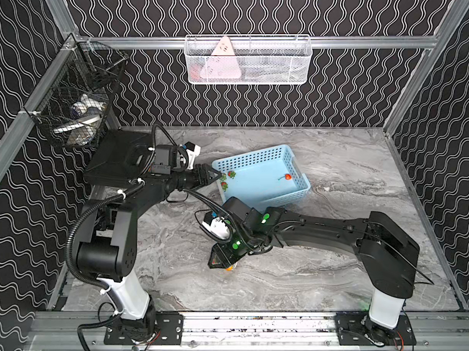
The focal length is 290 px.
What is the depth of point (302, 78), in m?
0.925
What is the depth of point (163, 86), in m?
1.111
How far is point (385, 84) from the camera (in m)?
1.107
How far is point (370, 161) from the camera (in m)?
1.119
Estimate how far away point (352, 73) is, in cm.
106.3
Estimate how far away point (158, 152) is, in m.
0.764
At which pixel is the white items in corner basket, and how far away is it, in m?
(87, 112), 0.884 m
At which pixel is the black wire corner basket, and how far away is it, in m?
(80, 87), 1.025 m
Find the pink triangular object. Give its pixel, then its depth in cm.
(222, 63), 87.4 cm
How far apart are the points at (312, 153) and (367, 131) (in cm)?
28.3
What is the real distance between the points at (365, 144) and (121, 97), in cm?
100.7
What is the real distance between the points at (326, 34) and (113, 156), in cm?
86.2
